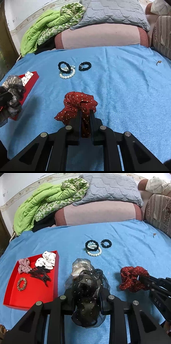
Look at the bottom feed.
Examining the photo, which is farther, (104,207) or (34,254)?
(104,207)

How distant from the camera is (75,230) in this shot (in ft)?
1.703

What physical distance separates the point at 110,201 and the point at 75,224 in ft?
1.230

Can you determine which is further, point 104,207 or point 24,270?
point 104,207

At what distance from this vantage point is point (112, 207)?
21.42 inches

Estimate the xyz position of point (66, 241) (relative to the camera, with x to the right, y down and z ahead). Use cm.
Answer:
(-10.5, -9.6, 43.2)

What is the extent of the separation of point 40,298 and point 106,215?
2.241ft

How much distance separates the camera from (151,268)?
0.778ft

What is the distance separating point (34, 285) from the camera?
0.240 meters

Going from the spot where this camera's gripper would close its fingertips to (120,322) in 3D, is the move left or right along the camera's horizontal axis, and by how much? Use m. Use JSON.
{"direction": "right", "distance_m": 0.023}

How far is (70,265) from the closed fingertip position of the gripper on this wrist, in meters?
0.182

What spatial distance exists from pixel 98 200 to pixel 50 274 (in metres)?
0.645

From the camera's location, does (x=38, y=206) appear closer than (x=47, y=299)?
No

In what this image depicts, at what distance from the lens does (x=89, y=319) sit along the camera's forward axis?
0.068 metres

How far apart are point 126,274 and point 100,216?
54.8 cm

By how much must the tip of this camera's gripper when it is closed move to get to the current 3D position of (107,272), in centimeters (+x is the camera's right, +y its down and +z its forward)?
(7.1, 0.7, 13.0)

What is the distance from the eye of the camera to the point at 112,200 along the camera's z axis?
0.540 m

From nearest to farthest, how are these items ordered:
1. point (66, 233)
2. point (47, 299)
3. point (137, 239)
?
point (47, 299) < point (137, 239) < point (66, 233)

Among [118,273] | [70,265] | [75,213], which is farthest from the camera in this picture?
[75,213]

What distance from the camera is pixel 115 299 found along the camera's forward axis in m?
0.070

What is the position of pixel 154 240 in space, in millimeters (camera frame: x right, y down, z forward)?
(427, -119, 356)

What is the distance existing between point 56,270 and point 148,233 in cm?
58.2

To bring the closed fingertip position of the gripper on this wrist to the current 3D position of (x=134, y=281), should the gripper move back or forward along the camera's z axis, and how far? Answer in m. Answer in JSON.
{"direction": "forward", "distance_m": 0.042}

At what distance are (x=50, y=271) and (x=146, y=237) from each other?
0.540 m

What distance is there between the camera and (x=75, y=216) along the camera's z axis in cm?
57.9

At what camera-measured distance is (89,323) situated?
0.220 ft

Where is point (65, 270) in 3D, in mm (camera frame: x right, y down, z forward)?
(-74, 44, 284)
